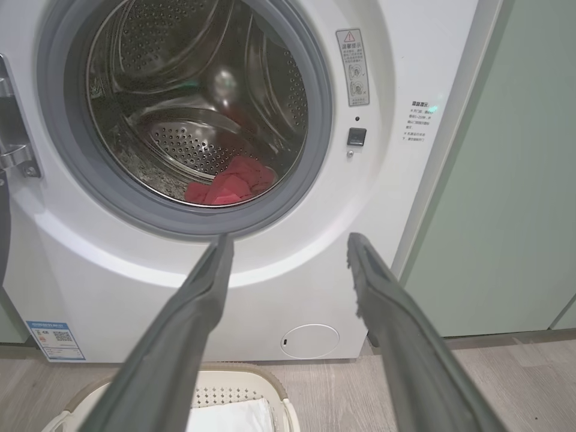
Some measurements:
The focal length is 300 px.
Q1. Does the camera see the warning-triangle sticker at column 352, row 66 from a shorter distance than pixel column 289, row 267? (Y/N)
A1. Y

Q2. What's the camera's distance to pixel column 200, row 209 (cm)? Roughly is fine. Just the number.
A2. 45

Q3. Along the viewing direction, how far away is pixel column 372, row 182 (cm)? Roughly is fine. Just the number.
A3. 38

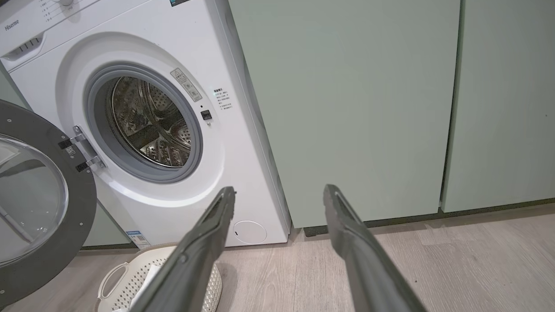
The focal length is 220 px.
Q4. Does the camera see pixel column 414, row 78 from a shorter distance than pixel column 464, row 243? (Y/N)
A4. Y

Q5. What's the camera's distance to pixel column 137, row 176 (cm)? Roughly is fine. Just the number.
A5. 66

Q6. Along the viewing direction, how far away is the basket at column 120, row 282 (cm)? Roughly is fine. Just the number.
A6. 61

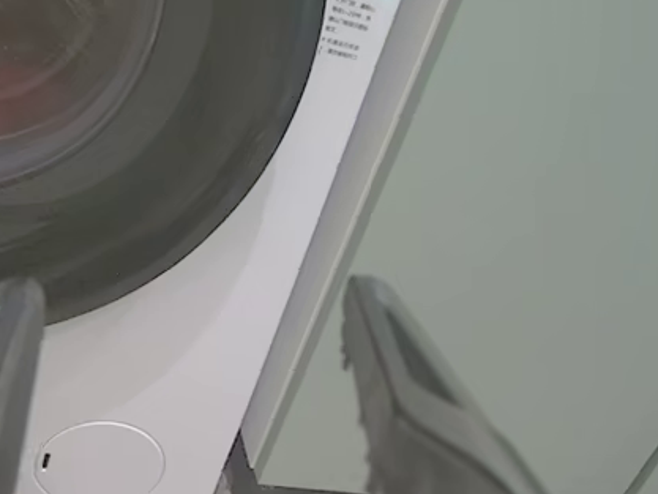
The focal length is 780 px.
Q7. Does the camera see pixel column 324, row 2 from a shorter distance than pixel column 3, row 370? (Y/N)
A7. N

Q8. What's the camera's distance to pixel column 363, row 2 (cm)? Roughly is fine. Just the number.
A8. 51

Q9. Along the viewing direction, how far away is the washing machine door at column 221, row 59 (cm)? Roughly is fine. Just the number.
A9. 47

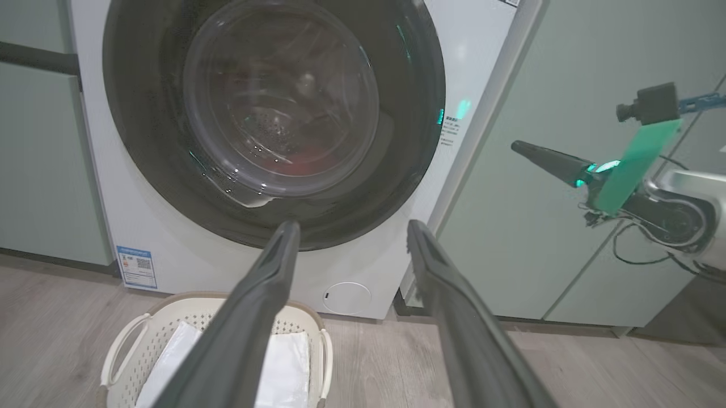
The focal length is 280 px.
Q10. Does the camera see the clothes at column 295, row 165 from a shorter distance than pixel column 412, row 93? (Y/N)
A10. N

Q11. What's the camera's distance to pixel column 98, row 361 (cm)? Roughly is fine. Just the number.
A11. 49

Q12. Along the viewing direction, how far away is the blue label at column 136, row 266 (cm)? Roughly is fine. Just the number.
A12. 57

